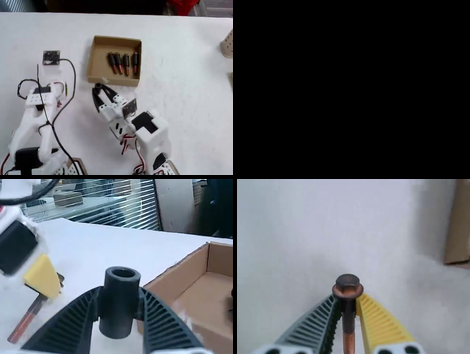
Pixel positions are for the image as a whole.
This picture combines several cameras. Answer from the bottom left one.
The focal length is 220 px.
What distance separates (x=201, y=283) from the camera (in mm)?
263

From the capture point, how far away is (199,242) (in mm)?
388

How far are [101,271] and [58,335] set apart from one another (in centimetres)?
24.8

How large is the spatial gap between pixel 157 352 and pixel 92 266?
0.938 feet

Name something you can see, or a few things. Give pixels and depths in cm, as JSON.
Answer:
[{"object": "black sleeve", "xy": [121, 308], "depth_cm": 11.4}]

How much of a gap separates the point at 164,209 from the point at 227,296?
1.08m

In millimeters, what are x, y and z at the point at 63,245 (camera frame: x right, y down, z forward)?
(-114, -46, 474)

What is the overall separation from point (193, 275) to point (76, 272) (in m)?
0.18

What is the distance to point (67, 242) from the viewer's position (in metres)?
0.49

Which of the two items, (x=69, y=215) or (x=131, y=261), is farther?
(x=69, y=215)

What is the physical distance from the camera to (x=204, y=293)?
0.24 metres

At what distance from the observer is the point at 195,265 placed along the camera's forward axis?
274mm

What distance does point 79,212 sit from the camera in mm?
958

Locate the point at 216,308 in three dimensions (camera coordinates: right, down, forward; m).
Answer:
(0.102, 0.043, 0.222)

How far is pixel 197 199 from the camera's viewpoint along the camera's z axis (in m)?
1.53

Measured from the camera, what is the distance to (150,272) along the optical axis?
310 millimetres

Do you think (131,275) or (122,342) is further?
(122,342)

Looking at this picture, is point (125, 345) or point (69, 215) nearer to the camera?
point (125, 345)
